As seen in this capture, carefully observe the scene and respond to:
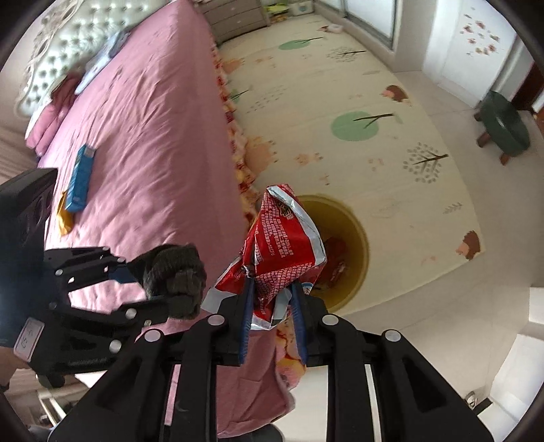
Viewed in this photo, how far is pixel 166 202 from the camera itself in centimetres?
28.3

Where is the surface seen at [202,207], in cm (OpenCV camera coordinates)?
(-10.8, -3.3, 32.0)

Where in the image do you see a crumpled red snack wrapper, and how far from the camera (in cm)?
[286,252], 11.3 cm

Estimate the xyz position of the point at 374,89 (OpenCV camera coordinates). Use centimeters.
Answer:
(49.4, -65.8, 73.5)

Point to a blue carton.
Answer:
(80, 177)

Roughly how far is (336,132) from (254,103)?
1.384 ft

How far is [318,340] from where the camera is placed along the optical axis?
70 mm

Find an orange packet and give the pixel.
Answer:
(65,218)

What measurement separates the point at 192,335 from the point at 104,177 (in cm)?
45.4

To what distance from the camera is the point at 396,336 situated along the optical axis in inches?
2.44

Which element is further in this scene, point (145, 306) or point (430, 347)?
point (430, 347)

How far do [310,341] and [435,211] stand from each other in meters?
0.81

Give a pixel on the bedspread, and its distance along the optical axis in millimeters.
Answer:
(153,136), 317 millimeters

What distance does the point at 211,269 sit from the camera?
292mm

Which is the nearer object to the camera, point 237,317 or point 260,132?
point 237,317

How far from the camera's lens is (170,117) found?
0.33 meters

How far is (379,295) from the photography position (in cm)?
62.3

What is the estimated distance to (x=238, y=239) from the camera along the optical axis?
419 millimetres

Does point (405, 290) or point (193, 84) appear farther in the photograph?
point (405, 290)

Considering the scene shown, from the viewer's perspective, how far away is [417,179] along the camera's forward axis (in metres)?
0.64

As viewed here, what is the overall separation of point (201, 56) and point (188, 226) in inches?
26.33
